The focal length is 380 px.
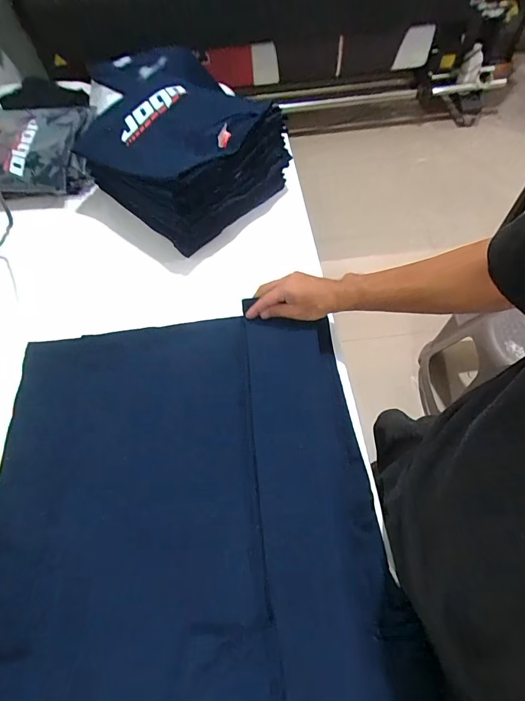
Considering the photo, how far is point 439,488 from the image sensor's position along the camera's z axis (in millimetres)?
351

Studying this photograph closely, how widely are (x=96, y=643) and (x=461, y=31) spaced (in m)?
3.00

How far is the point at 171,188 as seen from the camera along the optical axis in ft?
2.13

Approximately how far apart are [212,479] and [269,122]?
662mm

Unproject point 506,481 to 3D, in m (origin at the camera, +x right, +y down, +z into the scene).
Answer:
(0.181, 0.098, 0.285)

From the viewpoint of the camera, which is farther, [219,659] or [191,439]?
[191,439]

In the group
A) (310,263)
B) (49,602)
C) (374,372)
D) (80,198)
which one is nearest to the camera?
(49,602)

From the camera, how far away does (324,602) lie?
463mm

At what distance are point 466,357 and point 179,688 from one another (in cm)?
138.1

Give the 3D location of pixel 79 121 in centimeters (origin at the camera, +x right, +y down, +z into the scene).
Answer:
(-43.2, -54.1, 90.4)

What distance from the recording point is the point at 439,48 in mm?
2093

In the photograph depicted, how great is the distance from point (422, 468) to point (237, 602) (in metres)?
0.28

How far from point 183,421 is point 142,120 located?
23.24 inches

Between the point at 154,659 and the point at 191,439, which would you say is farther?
the point at 191,439

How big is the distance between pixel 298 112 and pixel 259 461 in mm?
2185

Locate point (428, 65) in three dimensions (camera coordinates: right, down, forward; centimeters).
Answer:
(92.0, -158.1, 212.9)

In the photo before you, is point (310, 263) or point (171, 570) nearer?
point (171, 570)

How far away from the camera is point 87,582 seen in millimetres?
486

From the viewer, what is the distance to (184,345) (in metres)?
0.63

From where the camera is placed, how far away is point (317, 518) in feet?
1.71

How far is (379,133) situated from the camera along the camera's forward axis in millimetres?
2288

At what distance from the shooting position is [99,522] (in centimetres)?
52.8

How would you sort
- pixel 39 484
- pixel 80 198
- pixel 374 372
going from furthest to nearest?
pixel 374 372
pixel 80 198
pixel 39 484
